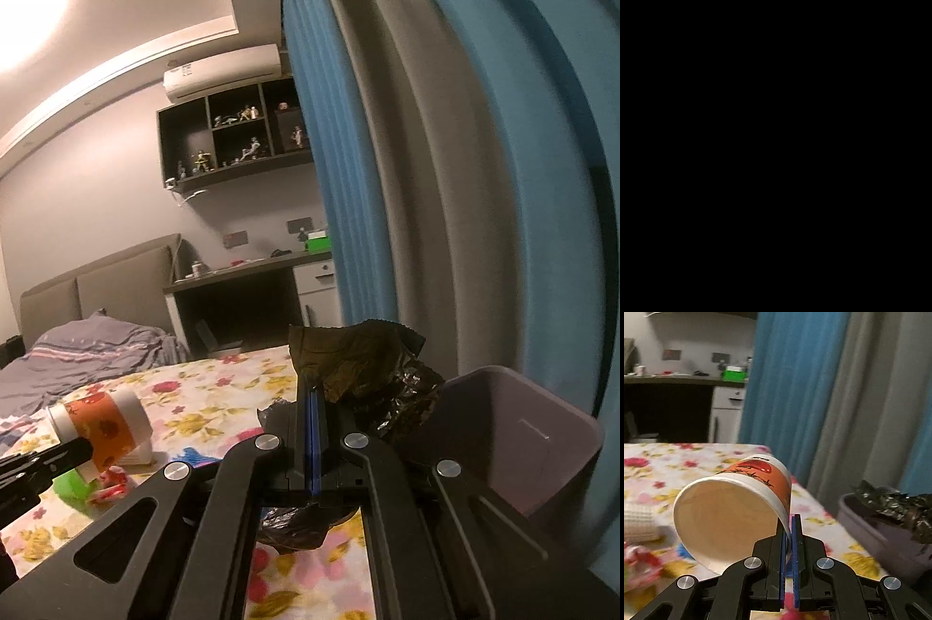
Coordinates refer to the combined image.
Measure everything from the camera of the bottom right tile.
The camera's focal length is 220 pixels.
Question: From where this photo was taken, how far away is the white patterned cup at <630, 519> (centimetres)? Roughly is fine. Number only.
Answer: 23

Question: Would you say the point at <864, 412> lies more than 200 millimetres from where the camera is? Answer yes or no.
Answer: yes

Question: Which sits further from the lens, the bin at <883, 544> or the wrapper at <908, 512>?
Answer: bin

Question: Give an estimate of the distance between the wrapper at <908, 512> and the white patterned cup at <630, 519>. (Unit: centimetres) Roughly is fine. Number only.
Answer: 34

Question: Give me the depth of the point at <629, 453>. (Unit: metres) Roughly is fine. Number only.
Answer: 0.50

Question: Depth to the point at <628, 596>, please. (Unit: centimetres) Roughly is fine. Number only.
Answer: 17

